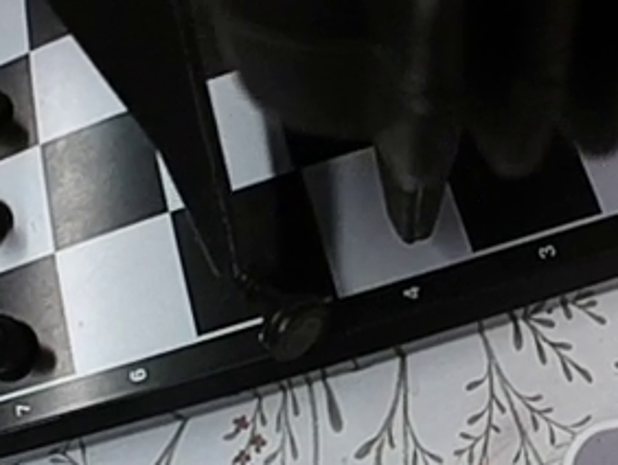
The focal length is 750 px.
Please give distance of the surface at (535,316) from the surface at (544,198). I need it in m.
0.029 m.
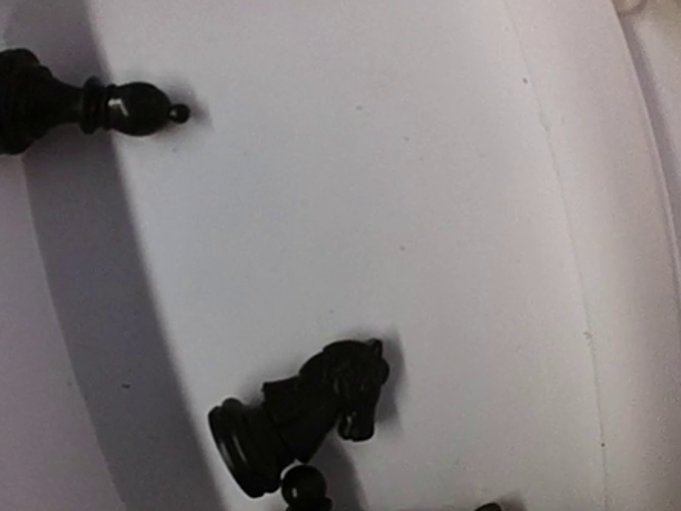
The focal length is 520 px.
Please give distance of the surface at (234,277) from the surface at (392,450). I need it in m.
0.042 m.
